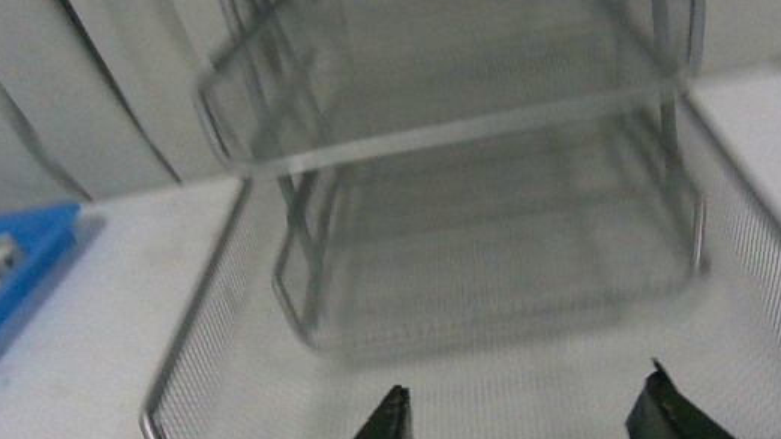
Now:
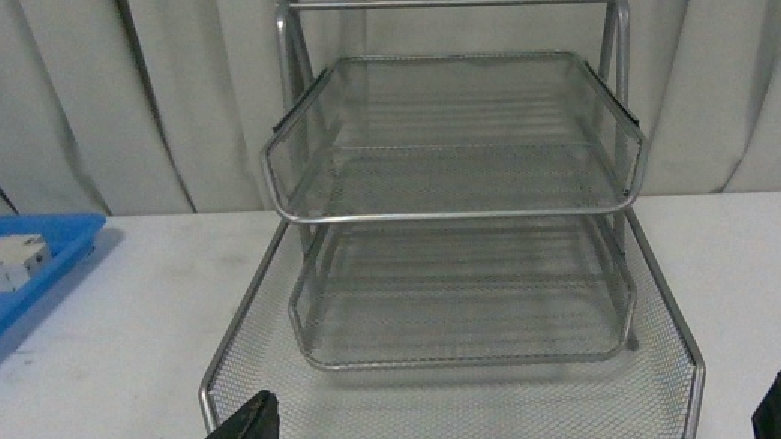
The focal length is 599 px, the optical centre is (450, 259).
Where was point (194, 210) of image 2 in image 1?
[178, 181]
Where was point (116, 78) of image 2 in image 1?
[51, 42]
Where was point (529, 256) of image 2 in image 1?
[562, 177]
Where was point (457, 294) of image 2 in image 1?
[481, 235]
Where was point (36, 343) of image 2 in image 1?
[16, 359]
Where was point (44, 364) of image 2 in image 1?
[24, 383]
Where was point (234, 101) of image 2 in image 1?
[191, 47]
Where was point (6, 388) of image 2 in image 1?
out of view
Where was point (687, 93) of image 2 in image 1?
out of view
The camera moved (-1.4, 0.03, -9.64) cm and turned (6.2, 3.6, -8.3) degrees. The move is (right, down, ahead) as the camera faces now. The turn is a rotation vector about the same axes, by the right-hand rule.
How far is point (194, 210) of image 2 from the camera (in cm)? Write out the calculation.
Match in image 1: (178, 181)
Lens distortion: small
Without the rotation = (178, 181) rotated by (-6.2, -3.6, 8.3) degrees = (145, 203)
Shift in x = 145 - 194 = -49 px
Pixels from centre = 145 - 450 = -305 px
Depth = (focal length · move right - pixels from centre · move ahead) / shift = (599 · (-1.4) - (-305) · (-9.64)) / (-49) = (-838.6 - 2940.2) / (-49) = -3778.8 / (-49) = 77.1 cm
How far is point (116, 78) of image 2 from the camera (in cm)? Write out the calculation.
Match in image 1: (51, 42)
Lens distortion: small
Without the rotation = (51, 42) rotated by (-6.2, -3.6, 8.3) degrees = (43, 48)
Shift in x = 43 - 116 = -73 px
Pixels from centre = 43 - 450 = -407 px
Depth = (focal length · move right - pixels from centre · move ahead) / shift = (599 · (-1.4) - (-407) · (-9.64)) / (-73) = (-838.6 - 3923.48) / (-73) = -4762.08 / (-73) = 65.2 cm
